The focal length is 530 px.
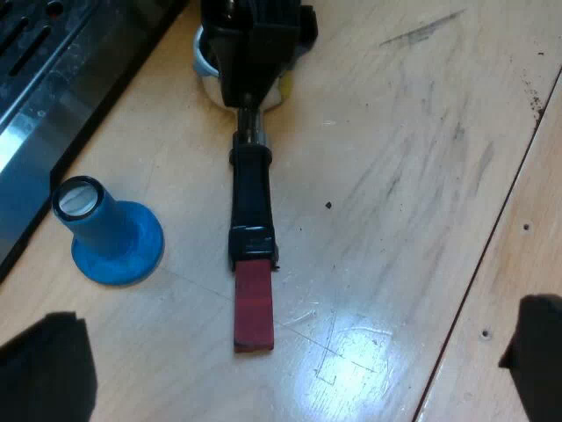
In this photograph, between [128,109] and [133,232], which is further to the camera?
[128,109]

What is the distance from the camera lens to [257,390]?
28.8 centimetres

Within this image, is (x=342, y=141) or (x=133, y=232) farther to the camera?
(x=342, y=141)

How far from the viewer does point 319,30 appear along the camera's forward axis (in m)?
0.37

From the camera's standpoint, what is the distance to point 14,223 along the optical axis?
299mm

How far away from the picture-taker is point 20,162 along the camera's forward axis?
28.7cm

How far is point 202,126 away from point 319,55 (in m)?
0.10

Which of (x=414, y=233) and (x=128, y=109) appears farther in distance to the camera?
(x=128, y=109)

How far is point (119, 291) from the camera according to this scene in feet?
1.01

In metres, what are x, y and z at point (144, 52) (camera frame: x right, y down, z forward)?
(-0.097, -0.116, 0.361)

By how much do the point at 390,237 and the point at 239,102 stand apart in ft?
0.39

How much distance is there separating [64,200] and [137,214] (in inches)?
2.26

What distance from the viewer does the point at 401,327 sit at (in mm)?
299

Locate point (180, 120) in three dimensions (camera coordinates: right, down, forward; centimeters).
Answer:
(-7.1, -6.9, 35.0)

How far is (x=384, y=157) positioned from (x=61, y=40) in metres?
0.20

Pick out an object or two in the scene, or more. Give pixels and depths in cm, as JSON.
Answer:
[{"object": "machine", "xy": [53, 70], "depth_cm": 29.8}, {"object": "holder", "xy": [252, 202], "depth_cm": 29.9}, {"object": "tabletop", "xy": [395, 177], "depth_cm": 33.1}]

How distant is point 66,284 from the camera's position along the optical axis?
31.1 centimetres

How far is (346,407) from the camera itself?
0.28m
